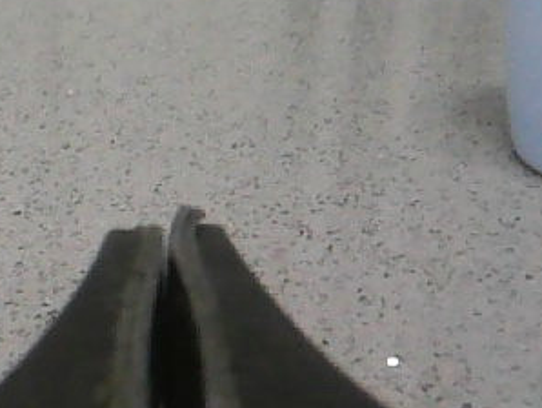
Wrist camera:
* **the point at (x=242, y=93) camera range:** 38.7 centimetres
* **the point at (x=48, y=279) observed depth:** 26.6 centimetres
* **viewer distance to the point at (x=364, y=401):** 8.0 centimetres
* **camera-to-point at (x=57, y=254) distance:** 27.7 centimetres
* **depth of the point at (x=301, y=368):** 8.4 centimetres
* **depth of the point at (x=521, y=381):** 24.2 centimetres
